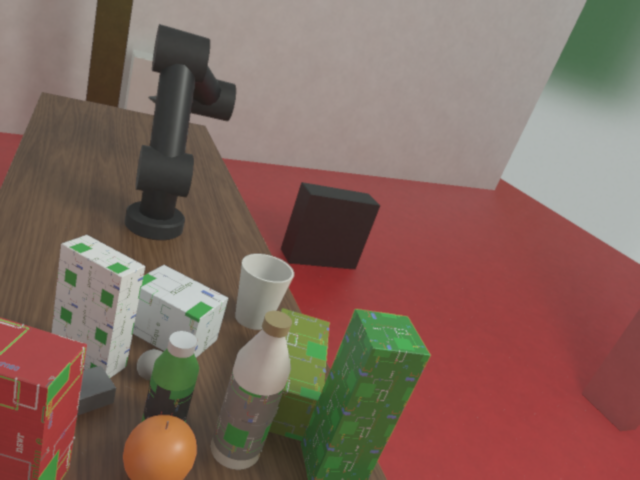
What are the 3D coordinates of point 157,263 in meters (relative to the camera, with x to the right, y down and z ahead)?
(-0.299, 0.043, 0.918)

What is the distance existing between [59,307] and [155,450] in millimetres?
243

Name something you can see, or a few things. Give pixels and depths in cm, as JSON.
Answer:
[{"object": "bottle", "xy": [253, 394], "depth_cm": 53.5}]

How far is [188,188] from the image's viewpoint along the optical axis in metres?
0.971

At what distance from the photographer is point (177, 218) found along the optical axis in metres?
1.025

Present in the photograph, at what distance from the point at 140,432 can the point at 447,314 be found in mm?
2199

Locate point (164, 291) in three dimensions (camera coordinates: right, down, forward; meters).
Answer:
(-0.221, 0.073, 0.710)

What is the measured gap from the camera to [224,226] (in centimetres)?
114.0

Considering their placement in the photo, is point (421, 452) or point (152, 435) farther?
point (421, 452)

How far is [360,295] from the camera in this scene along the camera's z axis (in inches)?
95.93

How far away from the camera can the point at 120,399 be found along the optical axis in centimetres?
62.1

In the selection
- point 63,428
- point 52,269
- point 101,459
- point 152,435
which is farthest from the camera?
point 52,269

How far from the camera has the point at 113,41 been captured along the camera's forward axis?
2.252 metres

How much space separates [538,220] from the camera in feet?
16.069

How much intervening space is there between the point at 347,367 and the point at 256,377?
10.0 cm

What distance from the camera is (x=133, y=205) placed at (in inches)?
40.01

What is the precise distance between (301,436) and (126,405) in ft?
0.730

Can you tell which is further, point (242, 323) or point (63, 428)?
point (242, 323)
